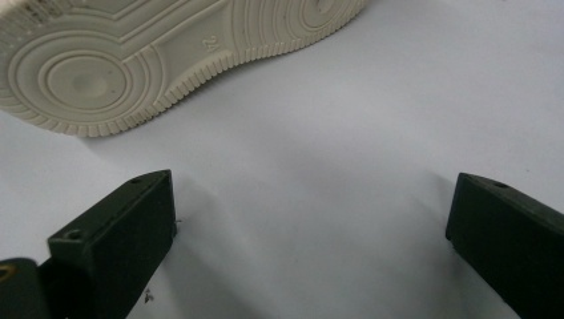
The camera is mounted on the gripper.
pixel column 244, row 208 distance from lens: 93 millimetres
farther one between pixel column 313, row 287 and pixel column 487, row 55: pixel column 487, row 55
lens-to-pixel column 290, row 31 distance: 108 millimetres
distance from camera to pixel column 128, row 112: 93 millimetres
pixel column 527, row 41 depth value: 136 millimetres
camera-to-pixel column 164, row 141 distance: 100 millimetres
